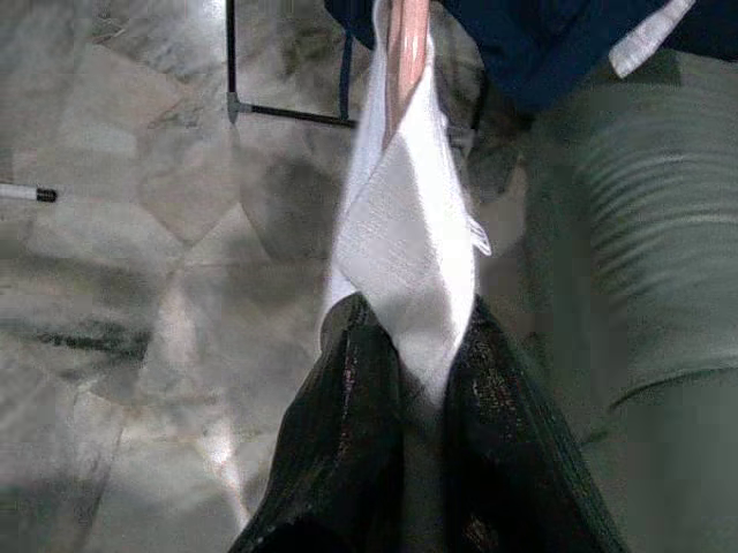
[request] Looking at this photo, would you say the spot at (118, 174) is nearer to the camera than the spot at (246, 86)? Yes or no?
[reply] Yes.
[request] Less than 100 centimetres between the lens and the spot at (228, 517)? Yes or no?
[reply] Yes.
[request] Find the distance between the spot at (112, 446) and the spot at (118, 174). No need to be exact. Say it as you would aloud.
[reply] Fifty-one centimetres.
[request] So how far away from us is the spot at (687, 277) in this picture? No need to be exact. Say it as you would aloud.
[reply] Forty-two centimetres.
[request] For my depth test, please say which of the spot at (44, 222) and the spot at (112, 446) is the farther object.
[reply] The spot at (44, 222).
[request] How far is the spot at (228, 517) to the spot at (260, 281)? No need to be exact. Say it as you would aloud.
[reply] Thirty-six centimetres.
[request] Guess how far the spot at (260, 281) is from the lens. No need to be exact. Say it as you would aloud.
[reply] Eighty centimetres.
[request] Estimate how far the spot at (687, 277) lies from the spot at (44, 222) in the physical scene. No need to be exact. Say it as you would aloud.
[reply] Ninety-five centimetres.
